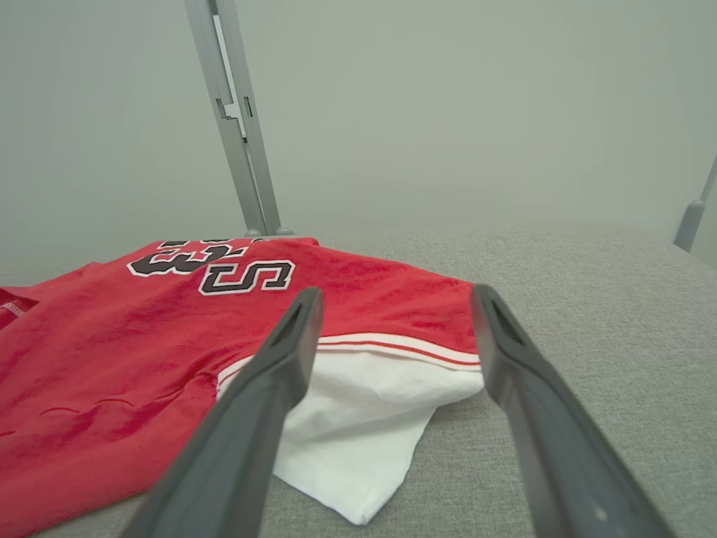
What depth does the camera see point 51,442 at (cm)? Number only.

21.5

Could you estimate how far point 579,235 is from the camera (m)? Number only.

0.412

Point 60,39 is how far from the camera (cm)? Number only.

64.3

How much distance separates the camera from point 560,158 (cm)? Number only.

72.9

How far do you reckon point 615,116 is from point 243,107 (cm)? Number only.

72.0

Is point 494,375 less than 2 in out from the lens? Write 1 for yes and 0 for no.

0

